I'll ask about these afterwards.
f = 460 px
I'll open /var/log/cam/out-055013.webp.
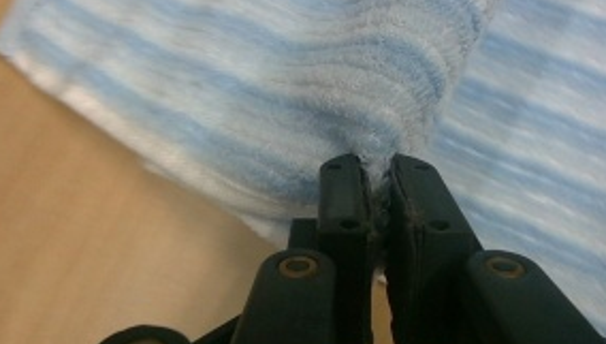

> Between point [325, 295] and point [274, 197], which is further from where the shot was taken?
Point [274, 197].
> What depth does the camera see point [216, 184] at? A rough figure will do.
16 centimetres.
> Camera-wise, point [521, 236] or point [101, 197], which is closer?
Point [521, 236].
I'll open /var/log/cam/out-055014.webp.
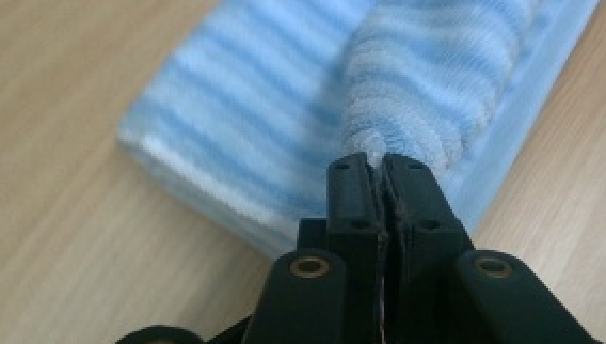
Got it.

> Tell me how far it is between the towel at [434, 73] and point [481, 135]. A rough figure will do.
3 centimetres.
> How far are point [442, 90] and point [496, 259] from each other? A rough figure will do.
10 centimetres.
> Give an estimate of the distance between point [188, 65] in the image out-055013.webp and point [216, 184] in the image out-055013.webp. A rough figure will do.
5 centimetres.
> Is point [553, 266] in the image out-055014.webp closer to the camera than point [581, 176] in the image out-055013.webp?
No.
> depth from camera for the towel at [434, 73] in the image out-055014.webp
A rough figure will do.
17 centimetres.
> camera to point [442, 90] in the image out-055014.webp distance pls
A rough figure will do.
16 centimetres.
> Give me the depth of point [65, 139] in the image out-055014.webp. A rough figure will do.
19 centimetres.
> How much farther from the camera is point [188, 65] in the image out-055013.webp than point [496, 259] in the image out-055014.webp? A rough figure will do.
10 centimetres.
